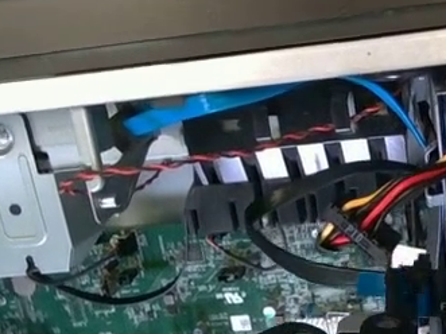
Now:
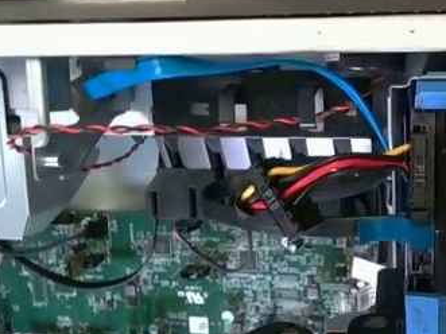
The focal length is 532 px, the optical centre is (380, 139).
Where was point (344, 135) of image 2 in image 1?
[377, 134]
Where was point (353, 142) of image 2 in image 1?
[387, 139]
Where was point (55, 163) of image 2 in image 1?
[113, 204]
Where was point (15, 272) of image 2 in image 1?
[50, 297]
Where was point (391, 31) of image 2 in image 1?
[438, 46]
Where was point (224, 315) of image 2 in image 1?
[265, 311]
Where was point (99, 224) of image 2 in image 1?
[128, 241]
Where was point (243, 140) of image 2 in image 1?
[278, 151]
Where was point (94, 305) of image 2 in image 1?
[135, 317]
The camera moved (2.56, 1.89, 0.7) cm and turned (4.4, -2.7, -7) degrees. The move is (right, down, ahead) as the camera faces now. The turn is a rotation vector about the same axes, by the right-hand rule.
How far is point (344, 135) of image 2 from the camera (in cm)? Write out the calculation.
Match in image 1: (377, 134)
Lens distortion: small
Without the rotation = (377, 134) rotated by (-4.4, 2.7, 7) degrees = (400, 176)
Disparity in x = 400 - 344 = 56 px
Pixels from centre = 400 - 380 = 20 px
Depth = (focal length × move right - pixels from centre × move ahead) / disparity = (532 × 2.56 - 20 × 0.7) / 56 = (1361.92 - 14) / 56 = 1347.92 / 56 = 24.1 cm
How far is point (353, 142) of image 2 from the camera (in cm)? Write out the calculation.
Match in image 1: (387, 139)
Lens distortion: small
Without the rotation = (387, 139) rotated by (-4.4, 2.7, 7) degrees = (410, 182)
Disparity in x = 410 - 353 = 57 px
Pixels from centre = 410 - 380 = 30 px
Depth = (focal length × move right - pixels from centre × move ahead) / disparity = (532 × 2.56 - 30 × 0.7) / 57 = (1361.92 - 21) / 57 = 1340.92 / 57 = 23.5 cm
